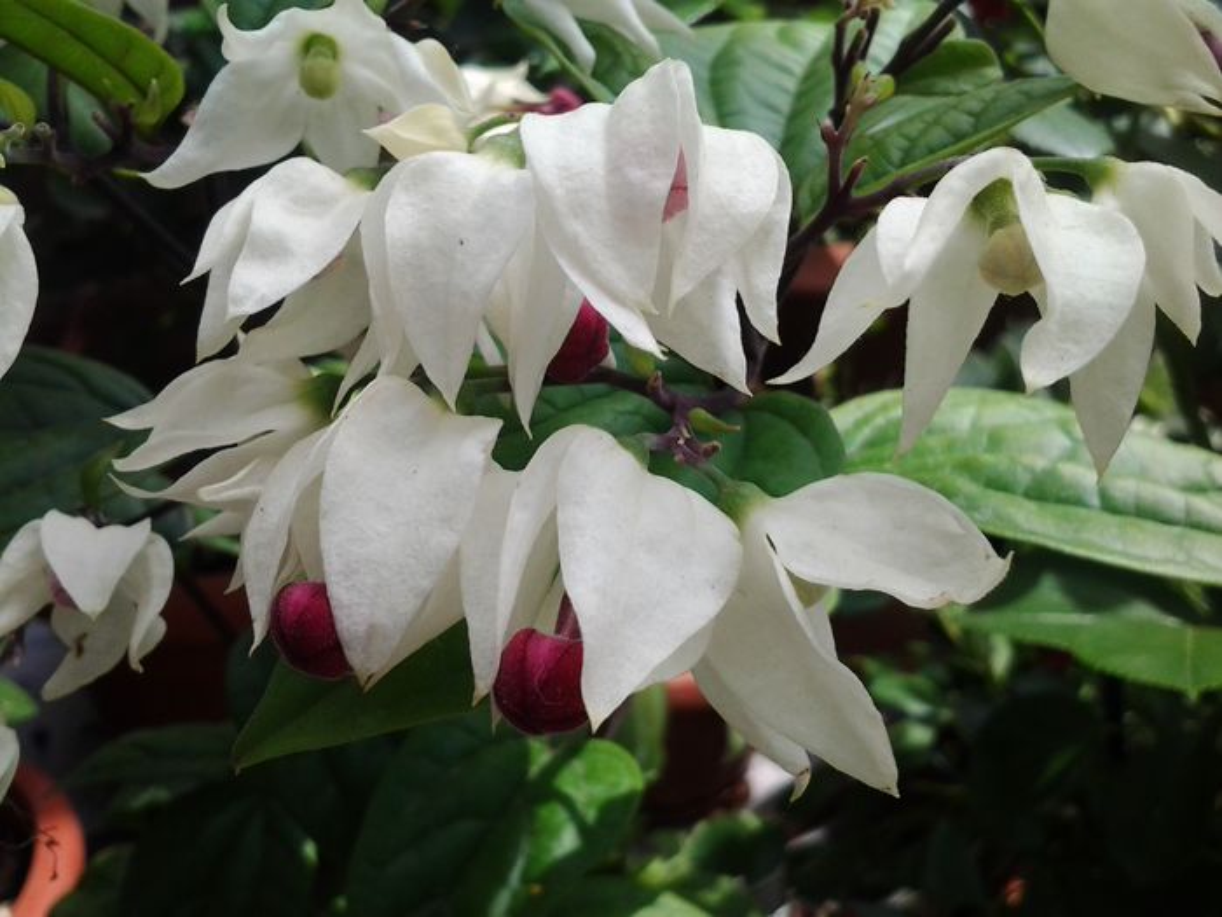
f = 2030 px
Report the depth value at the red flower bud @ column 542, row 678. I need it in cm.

16.0 centimeters

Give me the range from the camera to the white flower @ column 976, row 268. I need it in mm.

169 millimeters

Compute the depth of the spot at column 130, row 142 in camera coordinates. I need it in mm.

215 millimeters

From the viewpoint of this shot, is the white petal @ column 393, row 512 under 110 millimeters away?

No

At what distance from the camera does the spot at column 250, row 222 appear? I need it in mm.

170 millimeters

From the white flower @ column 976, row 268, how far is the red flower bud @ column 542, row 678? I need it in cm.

5.0 centimeters

